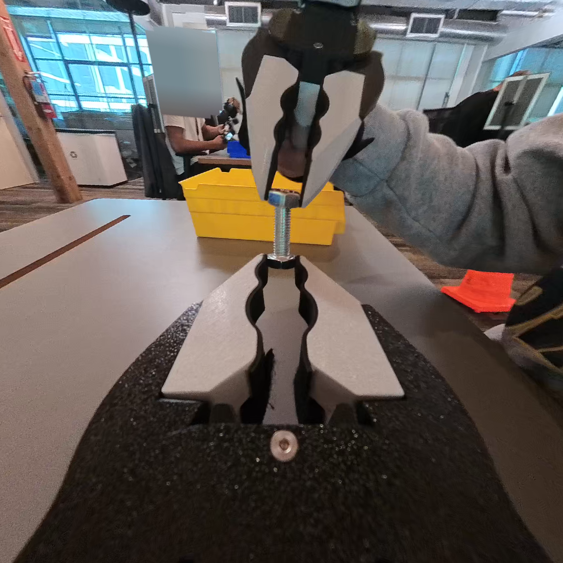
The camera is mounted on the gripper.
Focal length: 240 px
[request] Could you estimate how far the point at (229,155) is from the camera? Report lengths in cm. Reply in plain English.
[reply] Approximately 174 centimetres.
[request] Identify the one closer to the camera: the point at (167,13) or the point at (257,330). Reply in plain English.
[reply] The point at (257,330).
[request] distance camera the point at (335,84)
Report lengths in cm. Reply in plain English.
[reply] It's 15 centimetres away.
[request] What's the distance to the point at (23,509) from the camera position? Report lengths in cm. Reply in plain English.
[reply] Looks like 13 centimetres.
